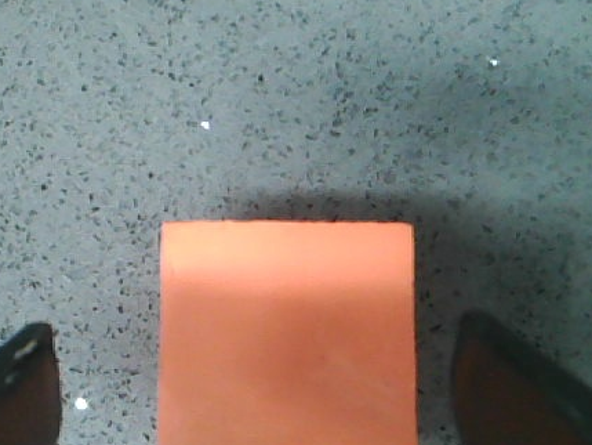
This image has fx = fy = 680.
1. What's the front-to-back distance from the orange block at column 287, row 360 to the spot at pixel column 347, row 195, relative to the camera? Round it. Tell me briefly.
Estimated 7 cm.
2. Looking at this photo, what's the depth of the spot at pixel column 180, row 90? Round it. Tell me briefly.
Looks like 23 cm.
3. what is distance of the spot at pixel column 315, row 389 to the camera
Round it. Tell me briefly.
Roughly 16 cm from the viewpoint.
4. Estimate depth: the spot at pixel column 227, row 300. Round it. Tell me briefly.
Close to 16 cm.
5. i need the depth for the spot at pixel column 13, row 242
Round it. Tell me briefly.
It's roughly 22 cm from the lens.
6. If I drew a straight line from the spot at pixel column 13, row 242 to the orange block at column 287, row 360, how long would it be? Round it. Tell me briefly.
My estimate is 11 cm.
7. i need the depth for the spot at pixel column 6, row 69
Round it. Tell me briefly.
Roughly 23 cm.
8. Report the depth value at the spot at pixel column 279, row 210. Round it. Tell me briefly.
About 22 cm from the camera.
